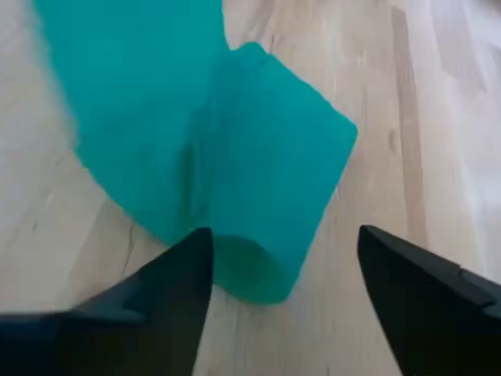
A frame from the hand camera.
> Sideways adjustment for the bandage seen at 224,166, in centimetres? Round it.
2 centimetres left
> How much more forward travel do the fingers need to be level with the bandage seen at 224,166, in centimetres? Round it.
Approximately 3 centimetres
